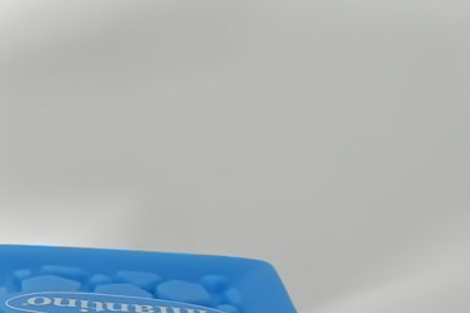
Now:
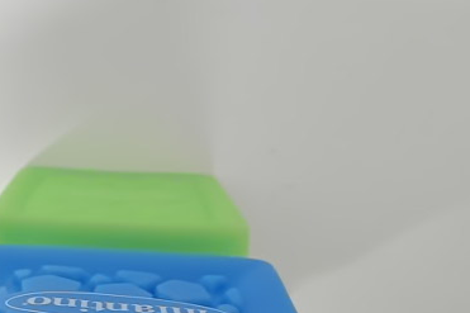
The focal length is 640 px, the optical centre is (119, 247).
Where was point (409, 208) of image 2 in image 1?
out of view
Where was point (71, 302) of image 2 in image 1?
moved
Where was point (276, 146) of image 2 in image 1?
out of view
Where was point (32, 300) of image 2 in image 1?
moved
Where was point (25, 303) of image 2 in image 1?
moved
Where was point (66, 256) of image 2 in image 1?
moved
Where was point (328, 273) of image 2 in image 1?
out of view
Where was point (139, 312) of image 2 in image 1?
moved
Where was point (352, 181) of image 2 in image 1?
out of view
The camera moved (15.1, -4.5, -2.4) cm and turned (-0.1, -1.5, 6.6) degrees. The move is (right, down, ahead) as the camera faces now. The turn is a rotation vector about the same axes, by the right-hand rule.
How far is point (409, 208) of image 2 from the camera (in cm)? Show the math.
Match in image 1: out of view, so can't triangulate
Depth ≈ 17.8 cm
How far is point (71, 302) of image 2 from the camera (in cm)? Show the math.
Match in image 1: it moved, so can't triangulate
Depth ≈ 9.1 cm
